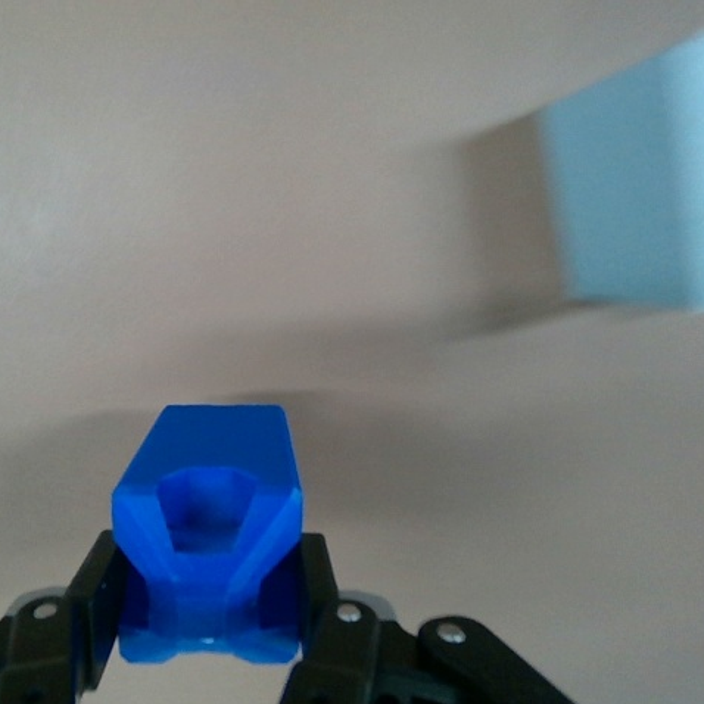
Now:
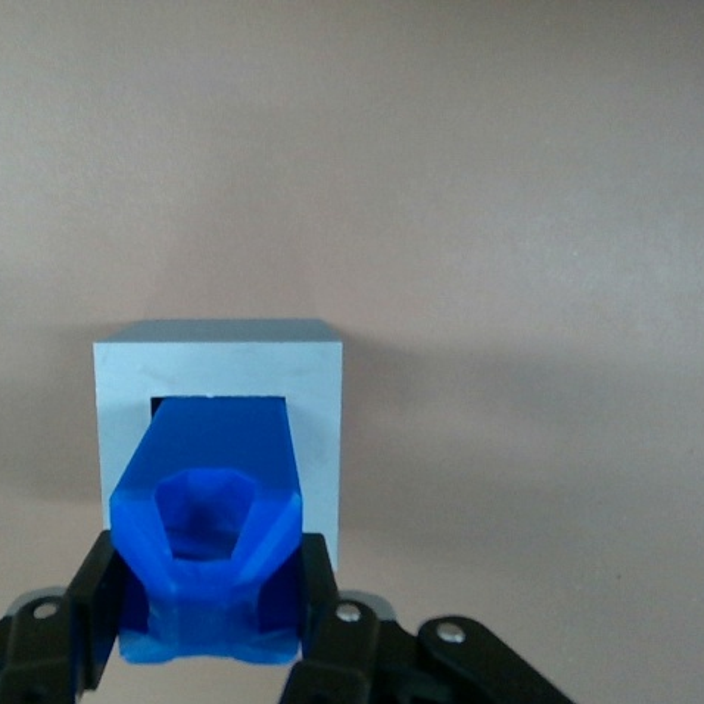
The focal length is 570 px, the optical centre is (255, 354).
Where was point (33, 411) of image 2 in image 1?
[439, 236]
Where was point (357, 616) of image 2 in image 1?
on the gripper
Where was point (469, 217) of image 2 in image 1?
out of view
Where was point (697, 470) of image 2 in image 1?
out of view
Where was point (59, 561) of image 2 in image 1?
[487, 398]
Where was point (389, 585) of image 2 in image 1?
out of view
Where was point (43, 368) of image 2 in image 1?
[443, 185]
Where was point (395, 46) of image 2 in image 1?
out of view
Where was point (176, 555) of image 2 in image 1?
moved
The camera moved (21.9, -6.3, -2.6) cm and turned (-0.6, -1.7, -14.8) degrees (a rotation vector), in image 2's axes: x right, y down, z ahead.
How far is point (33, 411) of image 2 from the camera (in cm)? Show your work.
In image 1: (439, 236)
Lens distortion: small
With the camera's turn undone = (439, 236) rotated by (0.6, 1.7, 14.8) degrees = (483, 282)
Parallax in x = 483 - 33 = 450 px
Pixels from centre = 483 - 255 = 228 px
Depth = (focal length * move right - pixels from centre * move ahead) / parallax = (570 * 21.9 - 228 * (-2.6)) / 450 = (12483 - (-592.8)) / 450 = 13075.8 / 450 = 29.1 cm
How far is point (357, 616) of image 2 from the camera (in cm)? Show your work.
In image 1: it moves with the camera, so can't triangulate
Depth by eye ~ 10.5 cm
